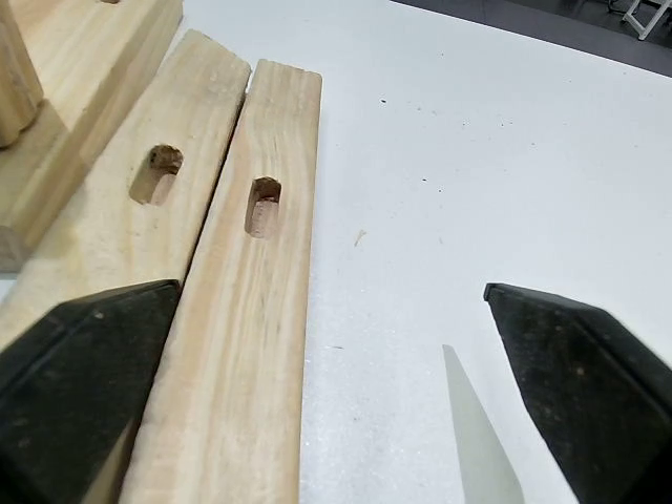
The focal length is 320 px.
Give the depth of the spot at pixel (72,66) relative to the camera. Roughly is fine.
roughly 14 cm
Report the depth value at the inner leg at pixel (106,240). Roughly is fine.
roughly 10 cm
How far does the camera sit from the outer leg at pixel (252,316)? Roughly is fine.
roughly 9 cm
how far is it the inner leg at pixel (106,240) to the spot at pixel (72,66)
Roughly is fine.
roughly 10 cm
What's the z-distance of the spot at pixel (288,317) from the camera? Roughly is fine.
roughly 10 cm
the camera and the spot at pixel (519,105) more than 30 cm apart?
no
